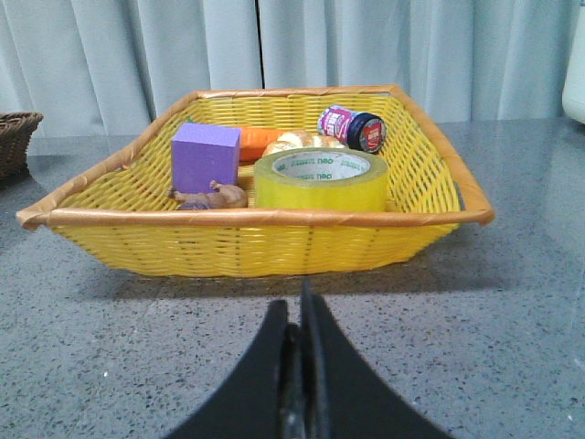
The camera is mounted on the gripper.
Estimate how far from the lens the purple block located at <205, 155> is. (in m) I'd estimate 0.428m.
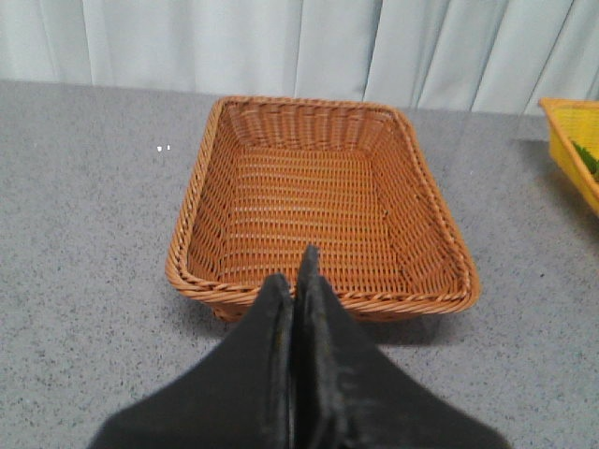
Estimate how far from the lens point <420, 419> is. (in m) I'd estimate 0.058m.
